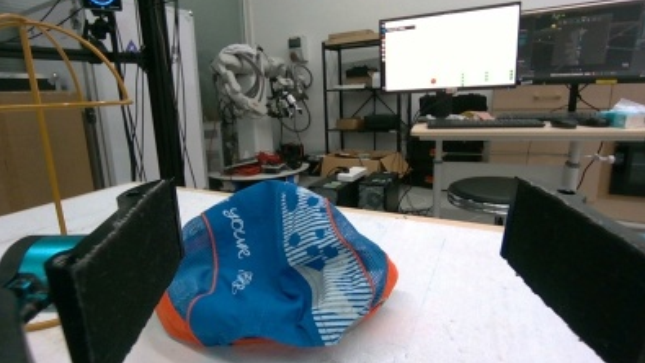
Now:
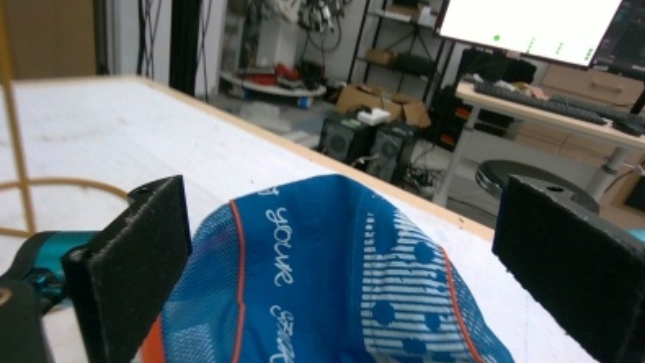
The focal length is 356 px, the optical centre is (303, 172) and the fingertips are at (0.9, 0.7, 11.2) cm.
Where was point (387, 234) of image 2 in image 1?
[293, 200]
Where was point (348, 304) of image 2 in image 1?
[278, 246]
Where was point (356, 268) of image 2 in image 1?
[279, 225]
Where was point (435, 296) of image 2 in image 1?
[319, 220]
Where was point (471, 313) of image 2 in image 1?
[345, 228]
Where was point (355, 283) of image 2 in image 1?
[279, 233]
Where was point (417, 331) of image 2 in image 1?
[312, 241]
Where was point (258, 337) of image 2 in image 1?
[227, 280]
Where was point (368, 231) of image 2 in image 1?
[283, 202]
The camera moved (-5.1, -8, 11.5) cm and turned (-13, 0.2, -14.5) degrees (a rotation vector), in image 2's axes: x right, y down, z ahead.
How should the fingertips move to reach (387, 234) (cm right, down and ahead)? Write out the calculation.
Match in image 1: (293, 200)
Lens distortion: small
Without the rotation = (293, 200) rotated by (13, -0.2, 14.5) degrees = (295, 116)
Disparity in y = 116 - 234 = -118 px
Pixels from centre = 116 - 172 = -56 px
Depth = (focal length * move down - pixels from centre * move ahead) / disparity = (356 * (-8) - (-56) * 11.5) / (-118) = (-2848 - (-644)) / (-118) = -2204 / (-118) = 18.7 cm
Right of the camera = (x - centre x) * depth / focal length = (387 - 303) * 18.7 / 356 = 4.4 cm
Down from the camera = (y - centre y) * depth / focal length = (234 - 172) * 18.7 / 356 = 3.3 cm
From the fingertips = (right, down, depth) - fingertips = (4.4, 3.3, 18.7) - (0.9, 0.7, 11.2) = (3.5, 2.6, 7.5) cm
If I closed now, would that point be between the fingertips? no
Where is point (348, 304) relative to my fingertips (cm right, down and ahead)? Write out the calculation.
Match in image 1: (278, 246)
Lens distortion: small
Without the rotation = (278, 246) rotated by (13, -0.2, 14.5) degrees = (270, 156)
Disparity in y = 156 - 304 = -148 px
Pixels from centre = 156 - 172 = -16 px
Depth = (focal length * move down - pixels from centre * move ahead) / disparity = (356 * (-8) - (-16) * 11.5) / (-148) = (-2848 - (-184)) / (-148) = -2664 / (-148) = 18.0 cm
Right of the camera = (x - centre x) * depth / focal length = (348 - 303) * 18.0 / 356 = 2.3 cm
Down from the camera = (y - centre y) * depth / focal length = (304 - 172) * 18.0 / 356 = 6.7 cm
From the fingertips = (right, down, depth) - fingertips = (2.3, 6.7, 18.0) - (0.9, 0.7, 11.2) = (1.4, 6.0, 6.8) cm
If I closed now, would that point be between the fingertips? no
